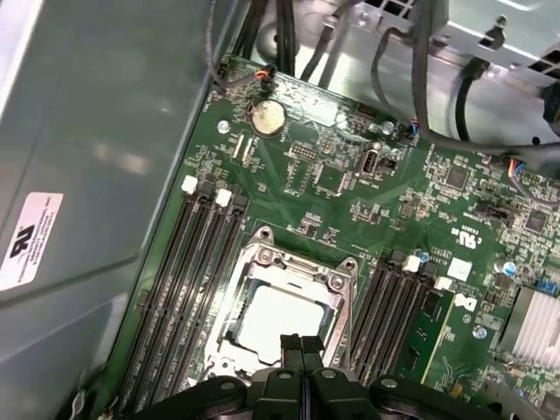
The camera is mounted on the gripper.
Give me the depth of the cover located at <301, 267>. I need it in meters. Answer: Approximately 0.208m.
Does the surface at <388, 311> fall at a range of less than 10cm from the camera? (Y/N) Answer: N.
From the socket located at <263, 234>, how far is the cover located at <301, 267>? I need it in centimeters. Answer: Approximately 3.1cm.
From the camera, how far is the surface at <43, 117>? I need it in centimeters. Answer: Approximately 8.8cm.
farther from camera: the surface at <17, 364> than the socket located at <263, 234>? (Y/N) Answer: N.
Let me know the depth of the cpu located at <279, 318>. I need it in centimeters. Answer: Approximately 20.5cm.
